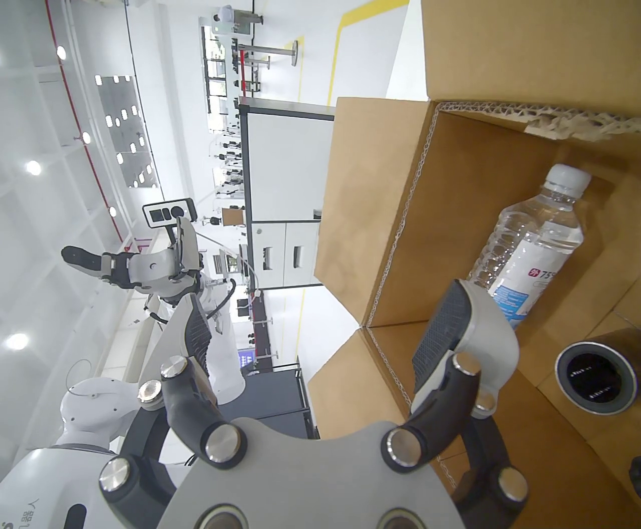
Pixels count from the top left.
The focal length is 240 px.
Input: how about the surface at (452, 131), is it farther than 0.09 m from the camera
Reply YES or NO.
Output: YES.
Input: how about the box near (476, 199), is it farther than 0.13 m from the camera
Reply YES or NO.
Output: YES.
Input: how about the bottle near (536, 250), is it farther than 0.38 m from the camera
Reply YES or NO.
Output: NO.
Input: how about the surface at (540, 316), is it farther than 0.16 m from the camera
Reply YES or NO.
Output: YES.
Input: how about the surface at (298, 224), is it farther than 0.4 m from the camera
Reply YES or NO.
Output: YES.
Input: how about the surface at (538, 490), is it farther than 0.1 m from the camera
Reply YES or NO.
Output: YES.
